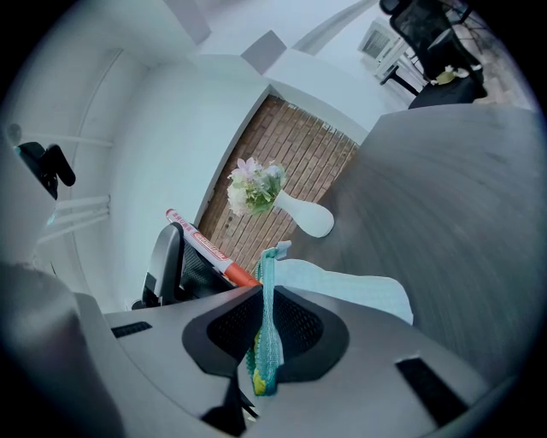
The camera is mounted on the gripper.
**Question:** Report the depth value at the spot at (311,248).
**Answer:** about 45.4 centimetres

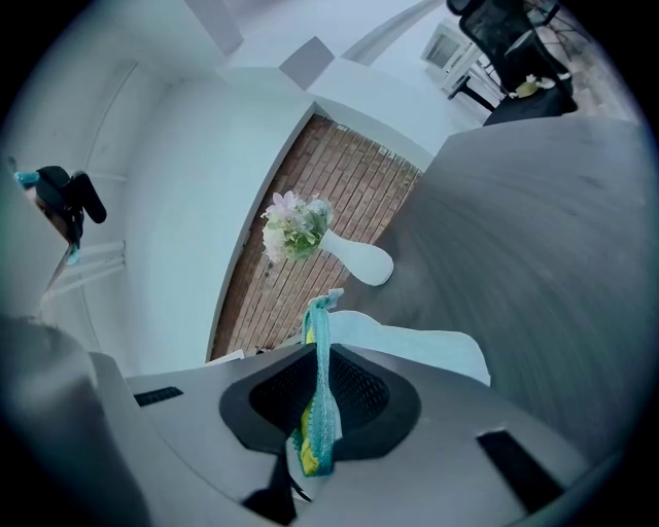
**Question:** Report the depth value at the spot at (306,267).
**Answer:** about 100.2 centimetres

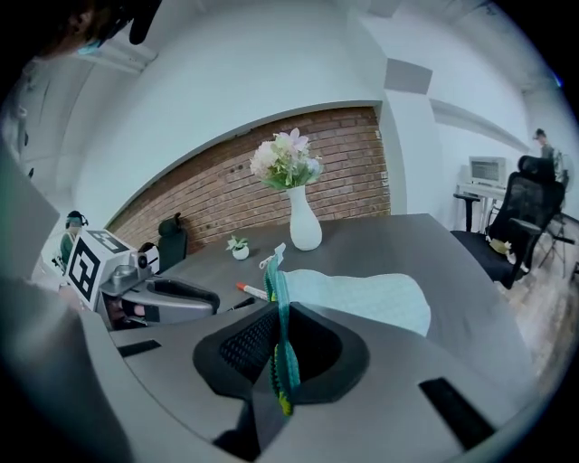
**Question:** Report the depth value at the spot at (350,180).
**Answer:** about 88.5 centimetres

